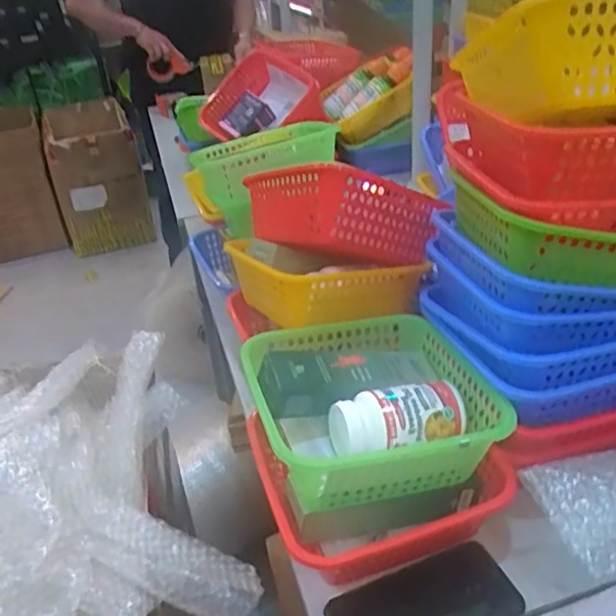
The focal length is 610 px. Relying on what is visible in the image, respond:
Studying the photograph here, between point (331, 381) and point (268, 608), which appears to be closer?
point (331, 381)

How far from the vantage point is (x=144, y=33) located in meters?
2.184

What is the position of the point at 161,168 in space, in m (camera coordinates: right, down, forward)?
(-0.634, -0.603, 2.644)

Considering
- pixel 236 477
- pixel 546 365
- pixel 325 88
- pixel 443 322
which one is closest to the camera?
pixel 546 365

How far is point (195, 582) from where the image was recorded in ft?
1.855

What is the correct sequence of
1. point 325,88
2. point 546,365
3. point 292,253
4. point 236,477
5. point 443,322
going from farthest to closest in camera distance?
point 325,88 > point 236,477 > point 292,253 > point 443,322 > point 546,365

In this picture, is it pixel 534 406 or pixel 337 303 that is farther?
pixel 337 303

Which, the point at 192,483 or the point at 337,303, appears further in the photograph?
the point at 192,483

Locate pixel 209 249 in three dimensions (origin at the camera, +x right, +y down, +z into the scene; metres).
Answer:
(-0.178, -0.106, 1.106)

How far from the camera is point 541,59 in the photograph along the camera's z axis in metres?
0.507

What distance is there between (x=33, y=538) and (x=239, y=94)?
3.942 ft

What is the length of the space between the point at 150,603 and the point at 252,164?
1.909 ft

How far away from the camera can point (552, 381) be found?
0.556m

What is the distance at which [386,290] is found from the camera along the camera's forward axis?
2.496ft

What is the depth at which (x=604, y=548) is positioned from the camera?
471 millimetres

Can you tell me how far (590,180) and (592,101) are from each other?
0.215 feet

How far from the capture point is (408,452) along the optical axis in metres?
0.513

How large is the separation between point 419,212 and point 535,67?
0.258 metres

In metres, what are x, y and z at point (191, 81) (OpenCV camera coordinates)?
(-0.438, -0.856, 2.310)

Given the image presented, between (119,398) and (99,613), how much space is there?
26.9 cm

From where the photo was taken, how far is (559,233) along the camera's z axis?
520 millimetres

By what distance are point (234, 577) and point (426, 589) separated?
20.0 cm

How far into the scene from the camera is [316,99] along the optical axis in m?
1.418
